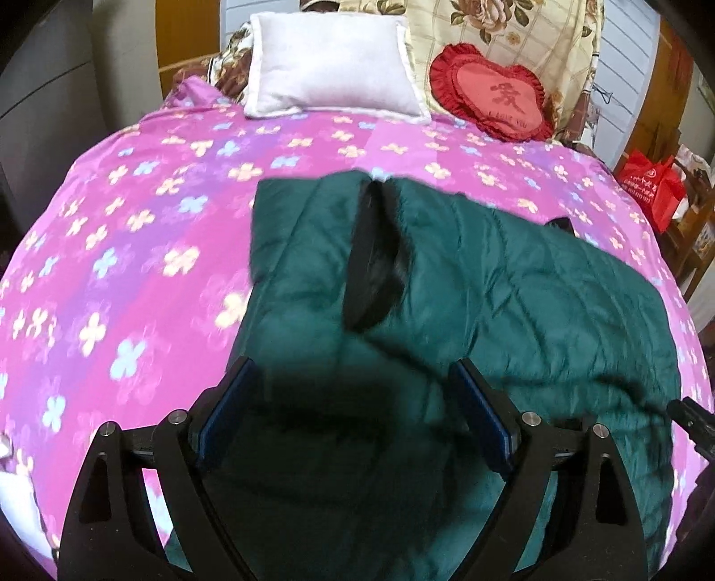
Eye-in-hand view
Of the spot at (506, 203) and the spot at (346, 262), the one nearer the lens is the spot at (346, 262).
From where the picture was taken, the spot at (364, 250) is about 14 cm away.
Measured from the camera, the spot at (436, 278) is 12 cm away.
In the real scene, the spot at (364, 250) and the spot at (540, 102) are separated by 102 cm, point to point.
